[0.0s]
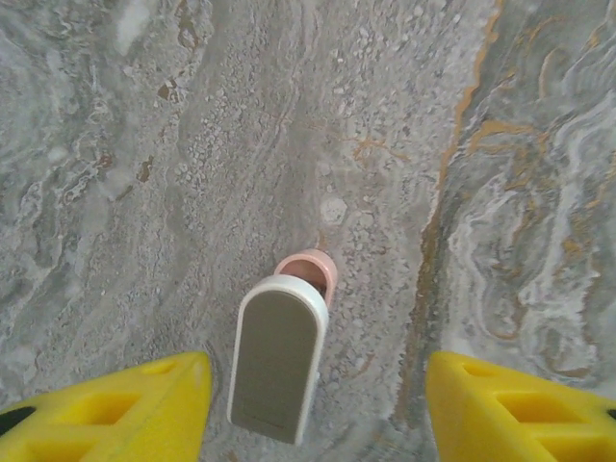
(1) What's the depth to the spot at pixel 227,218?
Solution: 6.1 inches
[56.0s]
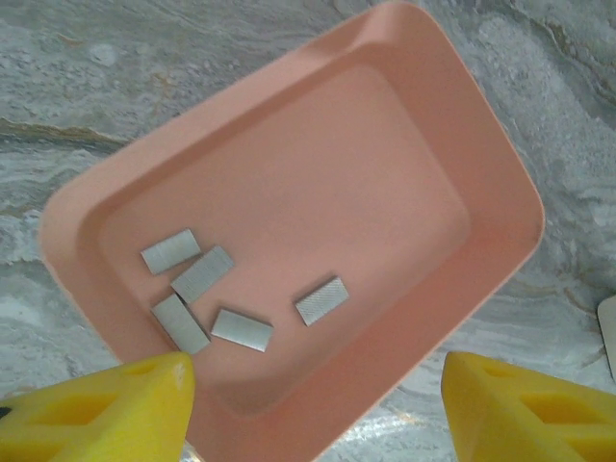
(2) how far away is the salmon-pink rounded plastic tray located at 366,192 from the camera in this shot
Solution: 7.8 inches
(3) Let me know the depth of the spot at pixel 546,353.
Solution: 9.0 inches
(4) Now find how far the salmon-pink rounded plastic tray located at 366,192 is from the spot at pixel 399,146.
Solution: 1.3 inches
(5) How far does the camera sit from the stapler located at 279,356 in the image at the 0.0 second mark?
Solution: 4.6 inches
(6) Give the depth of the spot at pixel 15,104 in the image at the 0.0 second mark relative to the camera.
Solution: 6.7 inches
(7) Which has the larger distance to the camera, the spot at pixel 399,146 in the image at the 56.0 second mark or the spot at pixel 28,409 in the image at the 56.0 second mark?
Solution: The spot at pixel 399,146 in the image at the 56.0 second mark
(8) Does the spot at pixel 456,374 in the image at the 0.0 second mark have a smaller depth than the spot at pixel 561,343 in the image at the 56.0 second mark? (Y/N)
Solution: Y
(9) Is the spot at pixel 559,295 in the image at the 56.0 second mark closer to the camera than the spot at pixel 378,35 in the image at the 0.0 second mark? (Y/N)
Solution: N
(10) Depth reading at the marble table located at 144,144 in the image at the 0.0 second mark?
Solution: 6.3 inches
